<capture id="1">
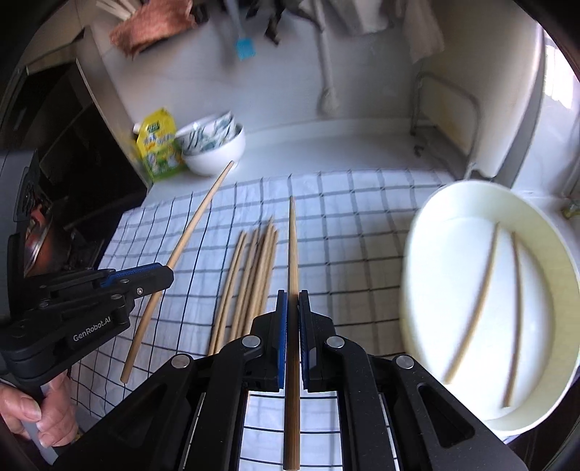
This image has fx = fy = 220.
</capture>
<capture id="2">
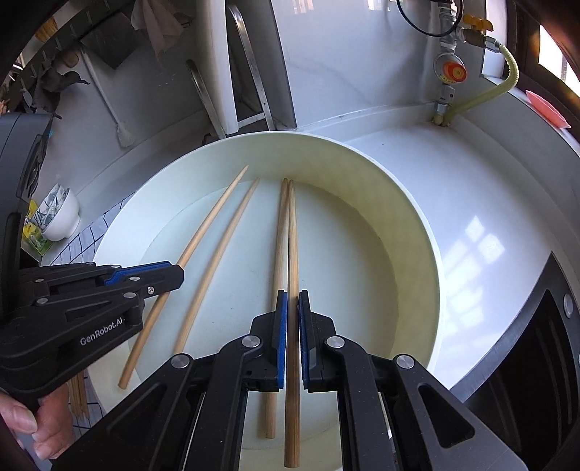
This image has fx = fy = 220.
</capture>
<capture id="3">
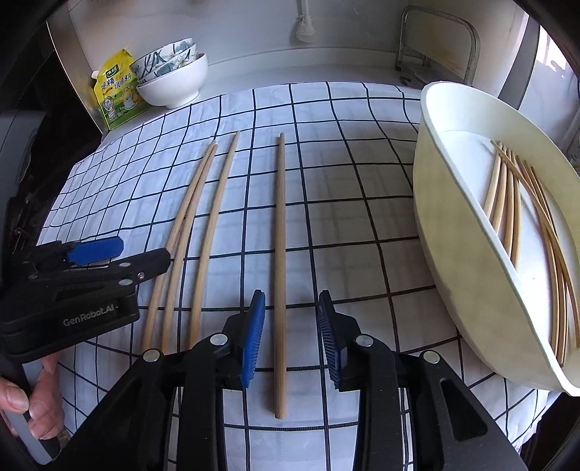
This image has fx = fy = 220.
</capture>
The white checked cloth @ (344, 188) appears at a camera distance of 6.8 in.
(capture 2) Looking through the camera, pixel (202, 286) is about 7.2 in away.
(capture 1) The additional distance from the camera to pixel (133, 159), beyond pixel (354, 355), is 13.6 in.
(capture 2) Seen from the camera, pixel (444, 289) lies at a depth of 3.8 in.
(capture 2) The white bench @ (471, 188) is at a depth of 8.8 in.
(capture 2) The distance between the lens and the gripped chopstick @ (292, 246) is 7.0 in.
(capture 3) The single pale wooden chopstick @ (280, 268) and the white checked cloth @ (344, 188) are 3.3 in apart.
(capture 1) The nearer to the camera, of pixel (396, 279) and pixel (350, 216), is pixel (396, 279).
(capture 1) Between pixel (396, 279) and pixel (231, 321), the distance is 7.9 in.
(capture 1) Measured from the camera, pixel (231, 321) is 9.7 in away.
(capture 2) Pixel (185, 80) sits 12.8 in from the camera.
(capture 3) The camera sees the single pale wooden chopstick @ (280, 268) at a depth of 5.7 in.
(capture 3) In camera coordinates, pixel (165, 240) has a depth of 6.6 in.
